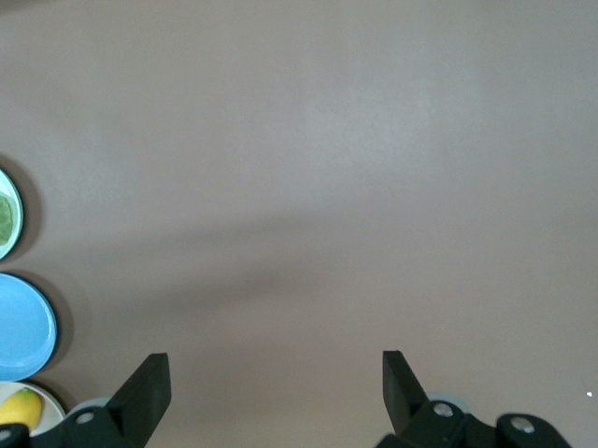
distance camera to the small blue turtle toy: Small blue turtle toy not found.
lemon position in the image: (19, 408)
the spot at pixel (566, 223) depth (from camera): 585 millimetres.
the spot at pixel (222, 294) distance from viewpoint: 622 millimetres.
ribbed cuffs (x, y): Not found.
